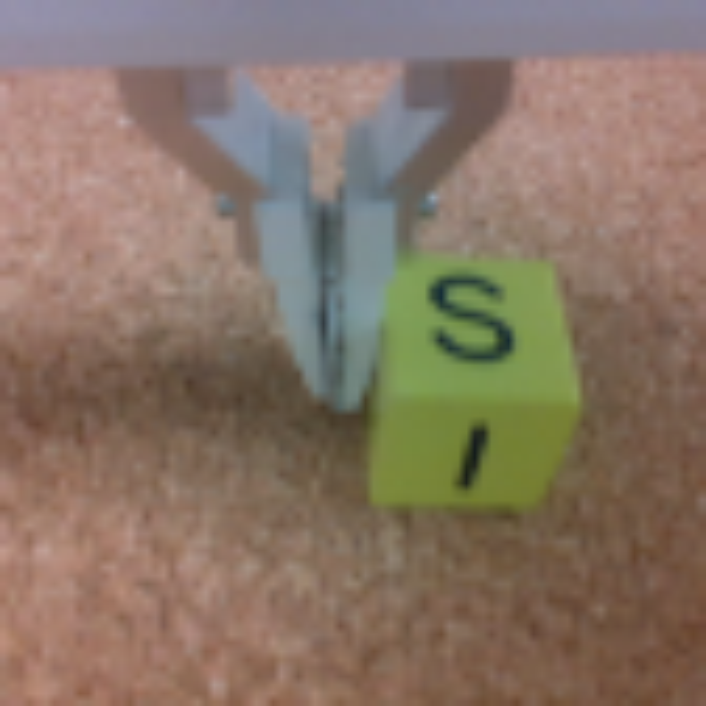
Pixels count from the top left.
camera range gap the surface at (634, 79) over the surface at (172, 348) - 3.2 inches
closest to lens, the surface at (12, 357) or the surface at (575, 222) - the surface at (12, 357)
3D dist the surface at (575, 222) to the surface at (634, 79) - 2.9 inches
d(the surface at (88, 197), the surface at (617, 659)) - 6.4 inches
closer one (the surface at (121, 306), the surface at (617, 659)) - the surface at (617, 659)
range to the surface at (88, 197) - 8.8 inches
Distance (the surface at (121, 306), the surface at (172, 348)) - 0.7 inches
